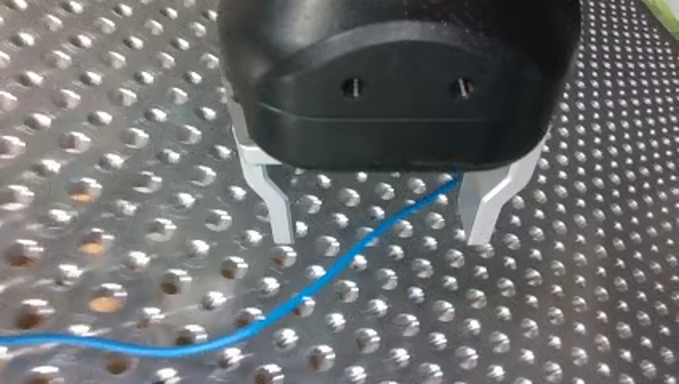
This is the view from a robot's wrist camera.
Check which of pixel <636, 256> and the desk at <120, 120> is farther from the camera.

Pixel <636, 256> lies farther out.

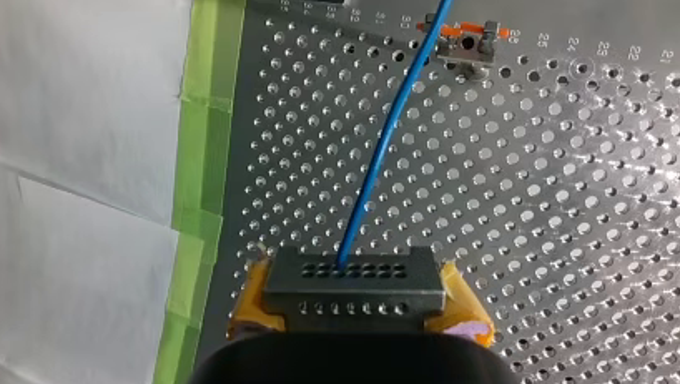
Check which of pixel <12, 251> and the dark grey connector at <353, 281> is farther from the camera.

Pixel <12, 251> lies farther out.

